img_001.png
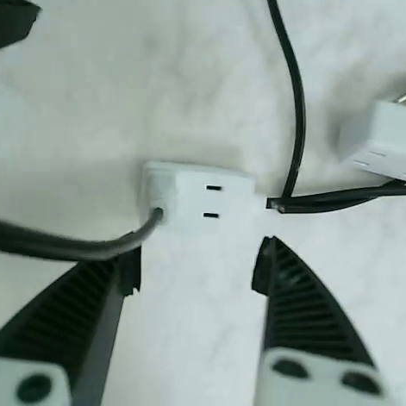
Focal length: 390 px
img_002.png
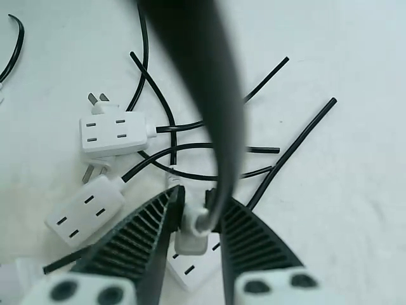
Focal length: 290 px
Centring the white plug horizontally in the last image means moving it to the right.
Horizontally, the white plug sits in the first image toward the right.
